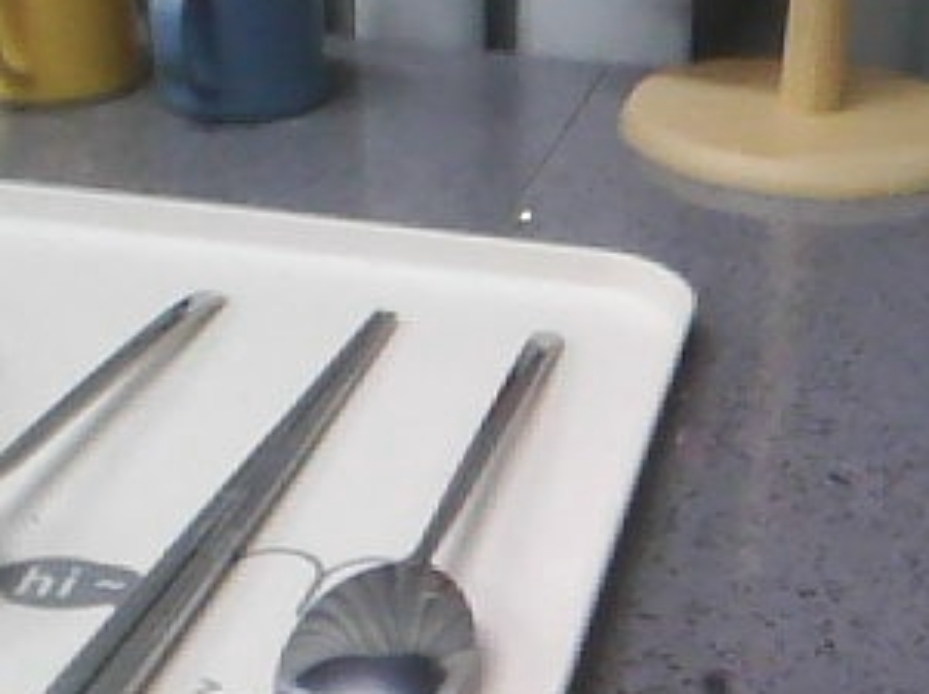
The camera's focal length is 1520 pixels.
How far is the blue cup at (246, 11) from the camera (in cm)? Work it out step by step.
Actual size ~ 7.0 cm
Endpoints: (145, 14), (321, 10)
Size in the image = sqrt((321 - 145)**2 + (14 - 10)**2) = 176 px
Distance = focal length * actual size / size in the image = 1520 * 7.0 / 176 = 60.5 cm
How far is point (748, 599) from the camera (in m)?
0.333
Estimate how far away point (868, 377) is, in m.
0.437
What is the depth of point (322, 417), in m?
0.388
